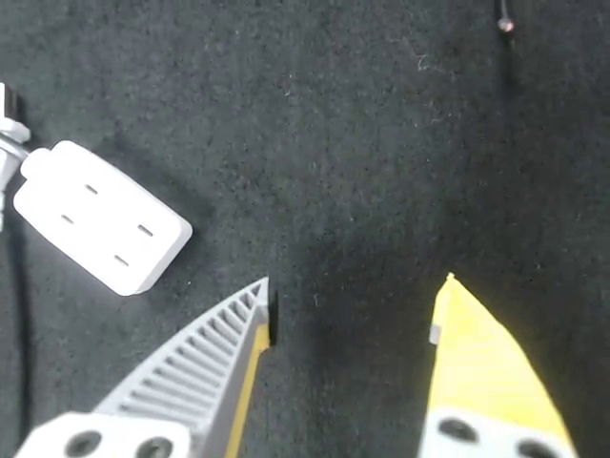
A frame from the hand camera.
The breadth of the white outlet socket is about 0.031m.
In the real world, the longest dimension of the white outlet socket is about 0.060m.
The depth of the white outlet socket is 0.139m.
